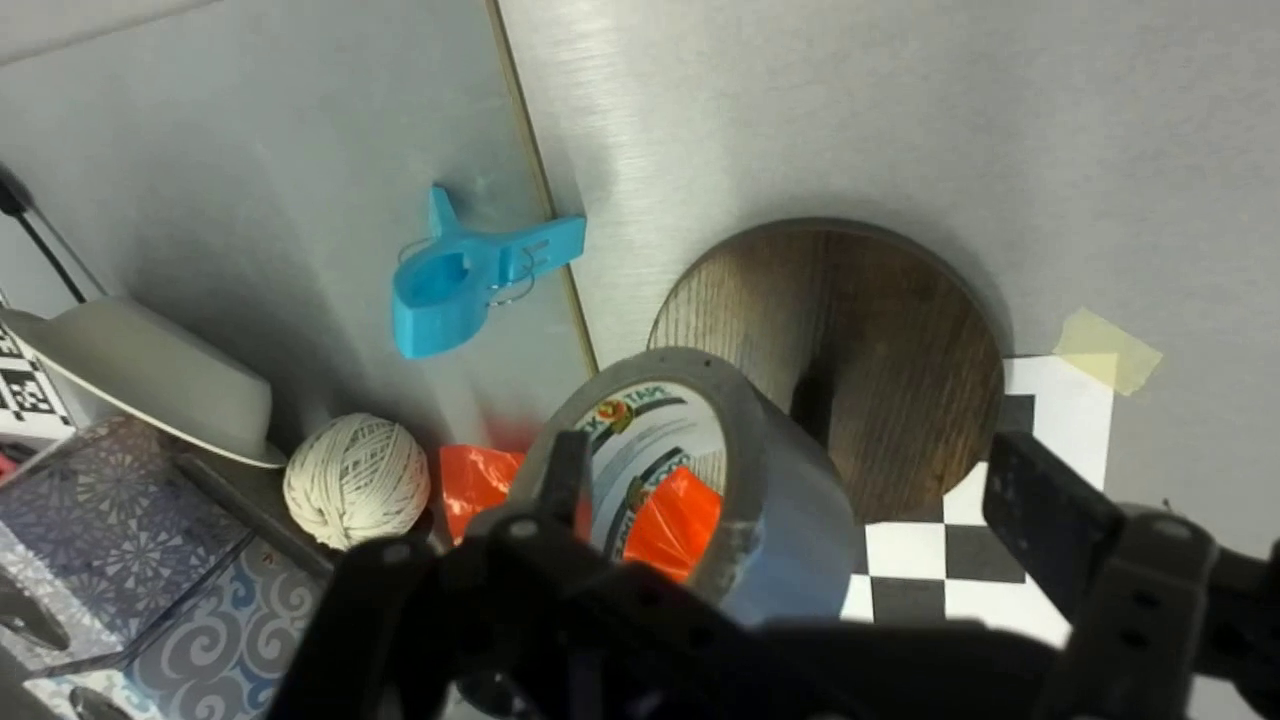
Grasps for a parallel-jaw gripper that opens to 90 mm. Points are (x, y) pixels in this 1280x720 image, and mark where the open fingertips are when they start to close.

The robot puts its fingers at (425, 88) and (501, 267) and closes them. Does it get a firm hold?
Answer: No

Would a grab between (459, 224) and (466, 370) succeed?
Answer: Yes

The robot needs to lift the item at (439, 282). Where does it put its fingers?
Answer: [[448, 229], [456, 362]]

